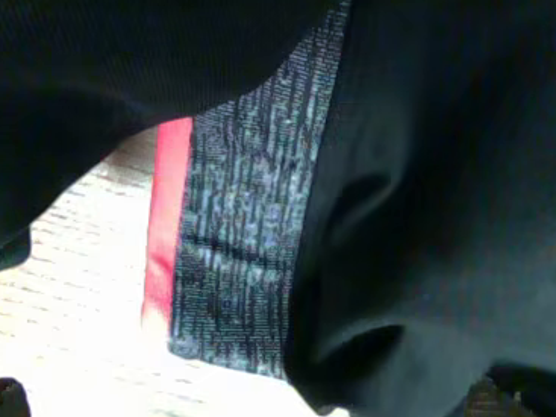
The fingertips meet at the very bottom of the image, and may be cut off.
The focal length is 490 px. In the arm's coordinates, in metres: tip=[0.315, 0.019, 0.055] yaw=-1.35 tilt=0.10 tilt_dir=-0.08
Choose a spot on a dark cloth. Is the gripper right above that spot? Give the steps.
Dark cloth: pixel (515, 247)
Where the gripper would land: (239, 266)
Gap right in the image ≈ 0.079 m
Gap up in the image ≈ 0.011 m
Image right, in the arm's axes = (cos(yaw), sin(yaw)) = (cos(-1.35), sin(-1.35)) = (0.219, -0.976)
Image up, in the arm's axes = (-sin(yaw), cos(yaw)) = (0.976, 0.219)
Move = gap right × image right + gap up × image up = 0.079 × (0.219, -0.976) + 0.011 × (0.976, 0.219) = (0.028, -0.075) m
New position = tip + move = (0.315, 0.019) + (0.028, -0.075) = (0.343, -0.056) m
Distance to move = √(0.028² + (-0.075)²) = 0.080 m
Lined up (within 0.02 m)? 0.080 ≥ 0.02, so no
